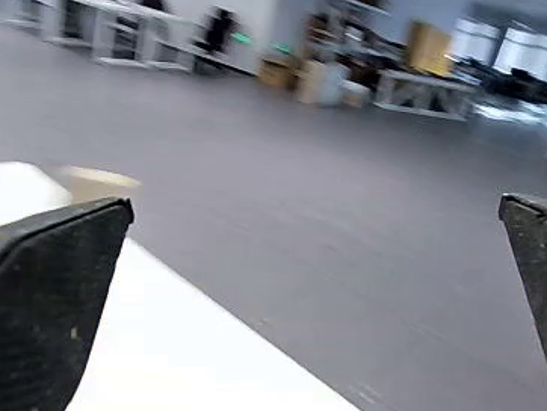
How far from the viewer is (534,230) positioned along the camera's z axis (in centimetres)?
8.1

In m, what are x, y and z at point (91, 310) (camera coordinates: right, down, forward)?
(-0.034, 0.020, 0.090)

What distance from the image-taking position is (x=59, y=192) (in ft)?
2.608

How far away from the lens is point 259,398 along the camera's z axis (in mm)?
465

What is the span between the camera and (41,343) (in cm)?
7.6

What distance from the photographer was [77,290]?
3.34 inches

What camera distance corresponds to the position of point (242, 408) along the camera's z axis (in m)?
0.450

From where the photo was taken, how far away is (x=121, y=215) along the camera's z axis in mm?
101

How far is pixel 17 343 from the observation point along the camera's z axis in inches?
2.77

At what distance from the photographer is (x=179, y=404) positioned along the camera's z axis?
44.5 cm
